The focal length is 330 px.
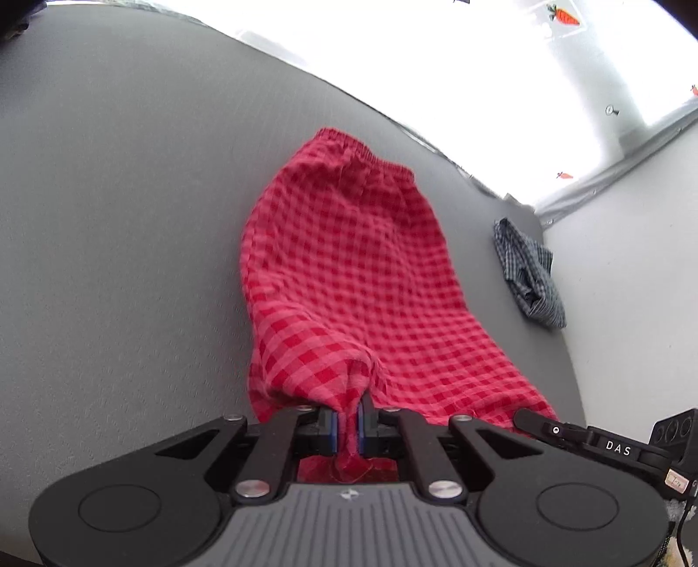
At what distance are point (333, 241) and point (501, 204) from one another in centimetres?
69.6

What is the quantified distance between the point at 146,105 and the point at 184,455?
14.65 inches

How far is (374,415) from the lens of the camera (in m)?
0.114

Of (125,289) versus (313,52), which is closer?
(125,289)

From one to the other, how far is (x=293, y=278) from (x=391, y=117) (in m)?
0.501

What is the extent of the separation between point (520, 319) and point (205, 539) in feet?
2.126

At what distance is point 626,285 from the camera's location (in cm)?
58.4

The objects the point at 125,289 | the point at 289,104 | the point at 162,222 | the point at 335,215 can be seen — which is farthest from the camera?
the point at 289,104

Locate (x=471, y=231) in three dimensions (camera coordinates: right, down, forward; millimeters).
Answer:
(246, -171, 597)

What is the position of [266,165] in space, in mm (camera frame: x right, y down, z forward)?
(-90, -170, 327)

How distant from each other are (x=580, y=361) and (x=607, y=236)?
345 millimetres

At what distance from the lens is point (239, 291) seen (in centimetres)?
25.0

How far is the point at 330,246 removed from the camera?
11.47 inches

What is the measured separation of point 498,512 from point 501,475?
0.042 ft

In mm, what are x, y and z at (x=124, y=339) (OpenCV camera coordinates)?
(-148, 14, 180)

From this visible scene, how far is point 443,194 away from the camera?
1.934 ft

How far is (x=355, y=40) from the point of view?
0.386 m

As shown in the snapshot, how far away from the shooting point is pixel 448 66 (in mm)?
418

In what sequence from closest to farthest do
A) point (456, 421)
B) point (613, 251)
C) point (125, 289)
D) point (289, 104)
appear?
point (456, 421), point (125, 289), point (289, 104), point (613, 251)

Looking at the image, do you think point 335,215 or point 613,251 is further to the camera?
point 613,251

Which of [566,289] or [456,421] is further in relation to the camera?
[566,289]

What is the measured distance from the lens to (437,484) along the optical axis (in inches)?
2.41

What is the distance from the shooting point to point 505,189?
0.766 metres
